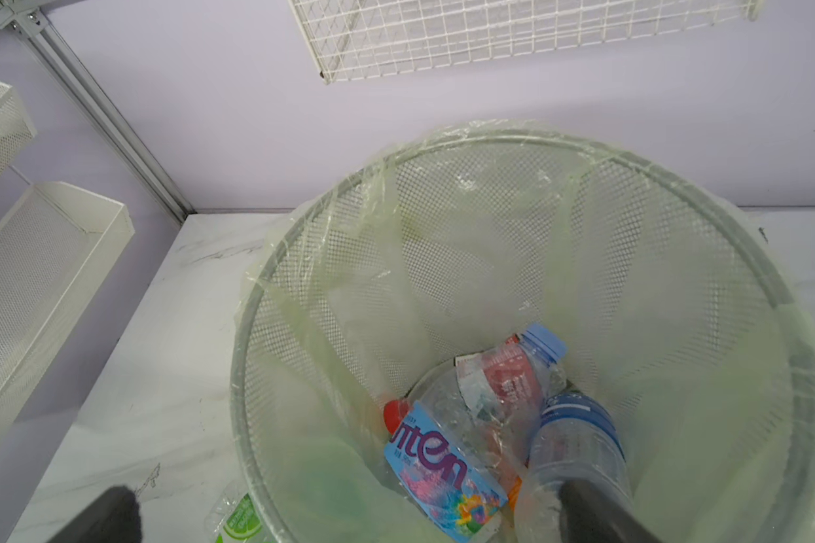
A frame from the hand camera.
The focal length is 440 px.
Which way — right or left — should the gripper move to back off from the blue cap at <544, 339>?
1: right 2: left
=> 2
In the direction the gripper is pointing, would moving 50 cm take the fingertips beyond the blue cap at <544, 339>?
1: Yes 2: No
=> 1
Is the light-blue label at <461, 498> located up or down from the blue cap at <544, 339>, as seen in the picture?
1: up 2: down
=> 2
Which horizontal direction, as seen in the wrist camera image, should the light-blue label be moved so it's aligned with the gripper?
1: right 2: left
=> 2
